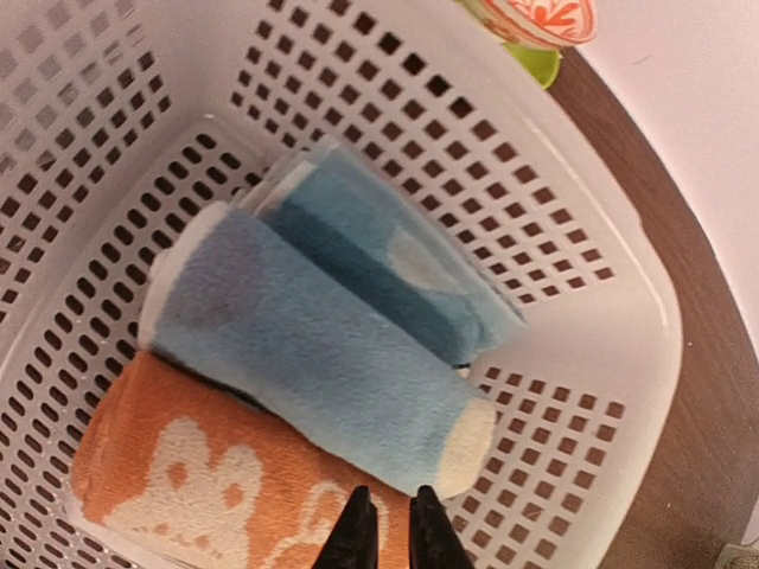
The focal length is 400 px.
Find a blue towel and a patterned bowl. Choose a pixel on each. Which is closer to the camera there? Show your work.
Blue towel: at (241, 311), depth ≈ 11.3 cm
Patterned bowl: at (573, 18), depth ≈ 21.1 cm
Comparison: 11.3 < 21.1
Closer to the camera: blue towel
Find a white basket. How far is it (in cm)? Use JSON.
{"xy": [146, 107], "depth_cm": 13.1}
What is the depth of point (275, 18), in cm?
11.3
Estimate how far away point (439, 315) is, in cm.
17.3
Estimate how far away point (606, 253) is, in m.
0.134
